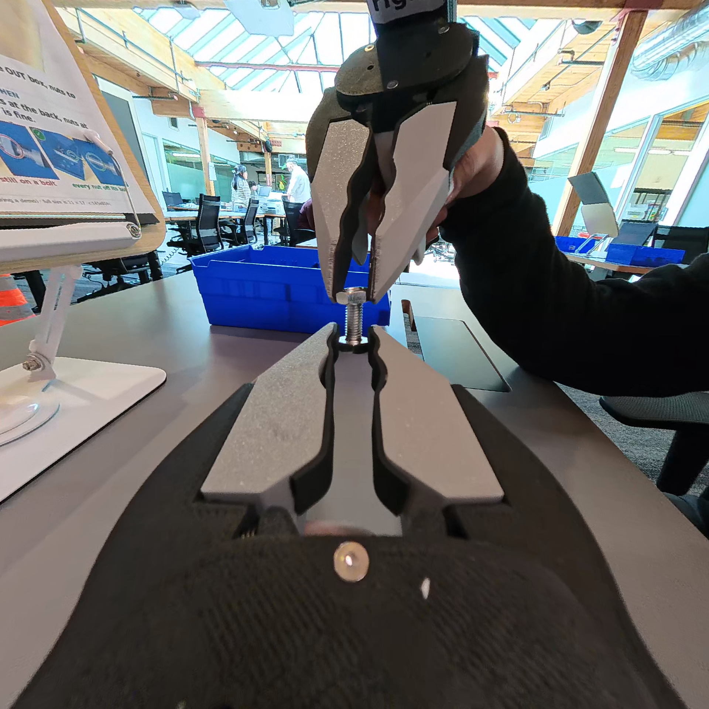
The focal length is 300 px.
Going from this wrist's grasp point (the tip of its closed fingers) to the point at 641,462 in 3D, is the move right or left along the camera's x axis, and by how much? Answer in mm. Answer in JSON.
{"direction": "right", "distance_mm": 1264}

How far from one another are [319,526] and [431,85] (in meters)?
0.248

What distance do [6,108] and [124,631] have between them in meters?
0.331

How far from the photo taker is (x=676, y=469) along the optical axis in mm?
485

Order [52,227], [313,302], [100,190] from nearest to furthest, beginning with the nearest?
[52,227]
[100,190]
[313,302]

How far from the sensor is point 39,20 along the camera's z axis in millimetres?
237

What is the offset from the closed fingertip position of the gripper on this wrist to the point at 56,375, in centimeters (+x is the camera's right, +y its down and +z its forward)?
(-30.3, 3.6, 15.0)

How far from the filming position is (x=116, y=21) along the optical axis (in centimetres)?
433.5

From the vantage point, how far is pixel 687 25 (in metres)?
2.866

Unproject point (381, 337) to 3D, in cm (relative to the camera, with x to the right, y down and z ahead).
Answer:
(1.1, -0.7, 11.9)

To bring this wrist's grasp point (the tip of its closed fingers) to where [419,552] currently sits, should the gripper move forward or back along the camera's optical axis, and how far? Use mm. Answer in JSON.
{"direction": "back", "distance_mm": 102}

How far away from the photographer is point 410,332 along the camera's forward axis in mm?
516

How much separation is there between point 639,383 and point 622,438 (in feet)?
5.066

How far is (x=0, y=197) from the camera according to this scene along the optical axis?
186 millimetres

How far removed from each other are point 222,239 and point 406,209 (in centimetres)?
458.0

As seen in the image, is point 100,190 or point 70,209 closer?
point 70,209

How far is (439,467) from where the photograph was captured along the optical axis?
0.069 meters

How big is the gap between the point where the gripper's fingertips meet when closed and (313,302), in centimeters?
29.5

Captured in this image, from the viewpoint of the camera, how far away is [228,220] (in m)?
4.378

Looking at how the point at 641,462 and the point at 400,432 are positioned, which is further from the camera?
the point at 641,462

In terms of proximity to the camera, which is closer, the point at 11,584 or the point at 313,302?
the point at 11,584

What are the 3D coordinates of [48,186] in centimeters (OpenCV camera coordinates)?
(-22.0, -12.1, 21.5)

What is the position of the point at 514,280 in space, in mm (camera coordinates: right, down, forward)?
(149, -69, 276)

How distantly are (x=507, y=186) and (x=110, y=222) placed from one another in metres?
0.321

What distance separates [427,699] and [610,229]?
2681 mm

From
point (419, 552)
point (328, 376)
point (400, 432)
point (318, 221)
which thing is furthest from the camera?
point (318, 221)

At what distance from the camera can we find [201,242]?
3445mm
